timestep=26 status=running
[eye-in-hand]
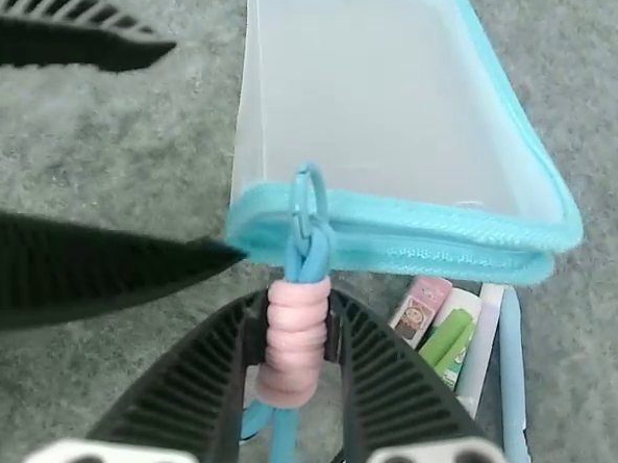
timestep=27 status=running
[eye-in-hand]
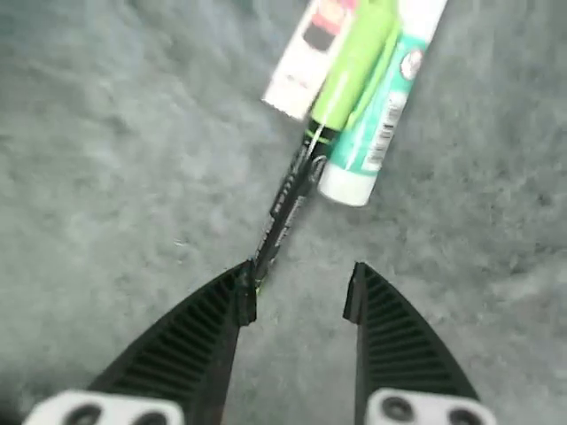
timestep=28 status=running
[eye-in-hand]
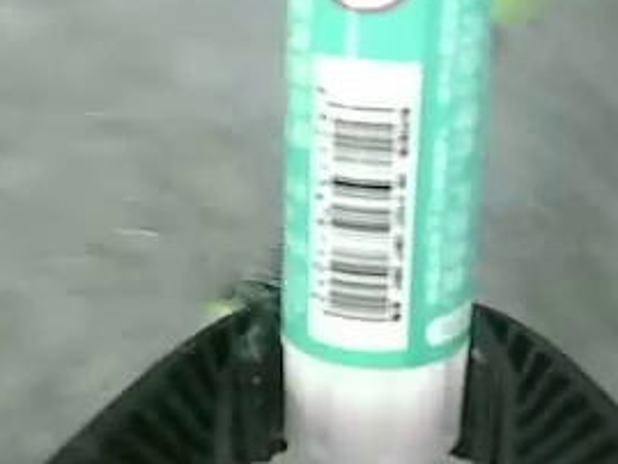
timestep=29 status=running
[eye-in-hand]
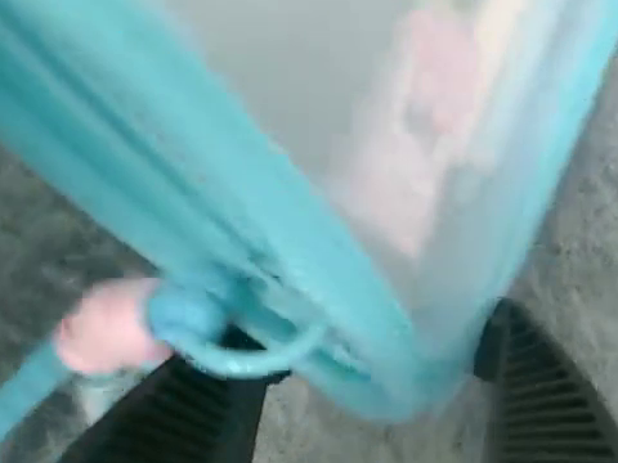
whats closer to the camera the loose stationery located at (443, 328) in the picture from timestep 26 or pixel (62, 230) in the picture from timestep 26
Pixel (62, 230) in the picture from timestep 26.
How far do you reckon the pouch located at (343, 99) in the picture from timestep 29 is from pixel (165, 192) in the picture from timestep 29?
79 millimeters.
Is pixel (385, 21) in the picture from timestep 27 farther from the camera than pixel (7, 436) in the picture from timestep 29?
No.
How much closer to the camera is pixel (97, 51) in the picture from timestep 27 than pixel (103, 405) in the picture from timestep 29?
24 millimeters.
